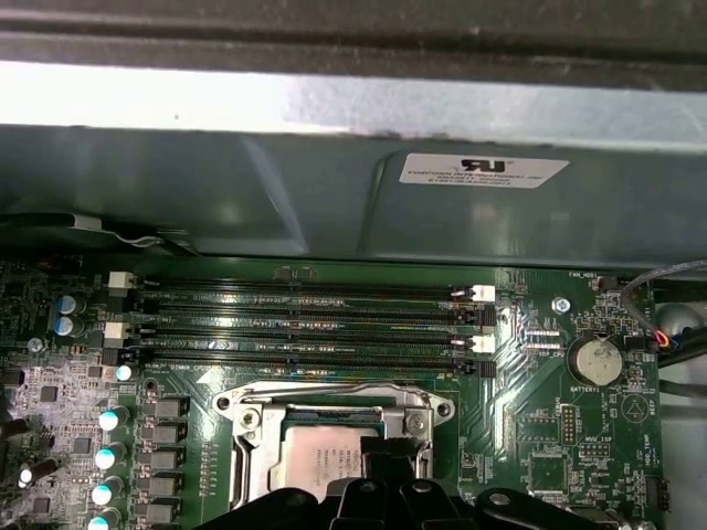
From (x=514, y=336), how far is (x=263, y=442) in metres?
0.116

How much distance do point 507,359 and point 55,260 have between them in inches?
7.80

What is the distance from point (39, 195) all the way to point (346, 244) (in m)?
0.097

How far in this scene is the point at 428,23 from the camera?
0.046m

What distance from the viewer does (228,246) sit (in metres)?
0.191

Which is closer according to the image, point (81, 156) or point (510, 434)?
point (81, 156)

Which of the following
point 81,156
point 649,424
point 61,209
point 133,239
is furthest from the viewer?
point 649,424

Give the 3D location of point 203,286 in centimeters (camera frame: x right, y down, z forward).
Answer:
(-6.5, 0.7, 19.0)

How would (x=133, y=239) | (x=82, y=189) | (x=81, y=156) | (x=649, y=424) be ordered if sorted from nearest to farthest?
(x=81, y=156) → (x=82, y=189) → (x=133, y=239) → (x=649, y=424)

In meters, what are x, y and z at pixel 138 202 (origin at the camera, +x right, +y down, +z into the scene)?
(-0.066, -0.021, 0.132)

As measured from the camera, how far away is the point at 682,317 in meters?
0.210

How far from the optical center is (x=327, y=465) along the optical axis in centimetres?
17.6

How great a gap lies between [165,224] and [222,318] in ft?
0.161

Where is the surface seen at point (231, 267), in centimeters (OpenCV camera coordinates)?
(-5.4, -0.1, 19.3)

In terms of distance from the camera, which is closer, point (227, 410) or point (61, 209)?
point (61, 209)

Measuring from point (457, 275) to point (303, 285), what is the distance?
0.224 feet

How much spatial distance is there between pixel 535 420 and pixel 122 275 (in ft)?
0.601

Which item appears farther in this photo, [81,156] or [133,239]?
[133,239]

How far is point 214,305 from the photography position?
0.620ft

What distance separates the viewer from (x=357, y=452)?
0.176 metres

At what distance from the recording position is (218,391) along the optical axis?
0.187 meters

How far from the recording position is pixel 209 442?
184 millimetres

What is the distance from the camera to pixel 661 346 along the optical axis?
0.176 m
